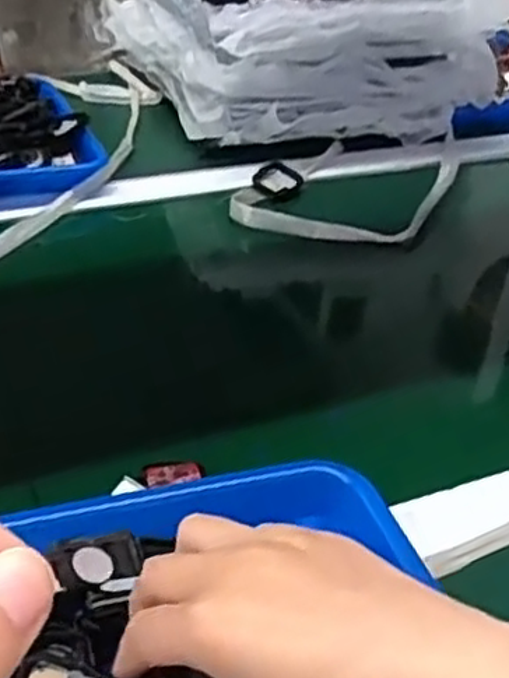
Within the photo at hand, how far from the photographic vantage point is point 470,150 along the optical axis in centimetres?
89.1

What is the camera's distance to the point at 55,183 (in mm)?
755

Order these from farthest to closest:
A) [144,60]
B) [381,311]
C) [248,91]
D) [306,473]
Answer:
[381,311] > [144,60] > [248,91] > [306,473]

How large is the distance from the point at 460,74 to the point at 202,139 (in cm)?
26.9

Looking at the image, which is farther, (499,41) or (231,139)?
(499,41)

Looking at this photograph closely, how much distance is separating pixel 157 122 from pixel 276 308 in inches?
45.89

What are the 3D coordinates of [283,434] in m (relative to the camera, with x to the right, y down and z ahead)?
(0.041, 0.136, 1.232)

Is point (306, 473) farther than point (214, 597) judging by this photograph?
Yes

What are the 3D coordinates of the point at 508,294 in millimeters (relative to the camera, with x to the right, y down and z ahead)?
(316, -55, 1084)

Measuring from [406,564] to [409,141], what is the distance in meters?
0.593

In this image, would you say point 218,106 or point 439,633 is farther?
point 218,106

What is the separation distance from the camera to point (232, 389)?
204.0cm

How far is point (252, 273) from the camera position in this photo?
91.1 centimetres

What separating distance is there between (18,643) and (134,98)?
0.892 meters

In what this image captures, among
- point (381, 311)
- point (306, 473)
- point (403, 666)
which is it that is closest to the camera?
point (403, 666)

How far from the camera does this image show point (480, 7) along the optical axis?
857 mm

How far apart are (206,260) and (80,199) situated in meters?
0.185

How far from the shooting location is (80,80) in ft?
3.219

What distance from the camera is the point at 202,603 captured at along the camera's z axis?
279 mm

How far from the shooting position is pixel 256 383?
2.058 m

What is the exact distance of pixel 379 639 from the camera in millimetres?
262

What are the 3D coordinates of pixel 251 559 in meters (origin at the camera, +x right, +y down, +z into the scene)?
(-0.001, 0.076, 0.294)

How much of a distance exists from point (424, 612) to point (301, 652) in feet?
0.133
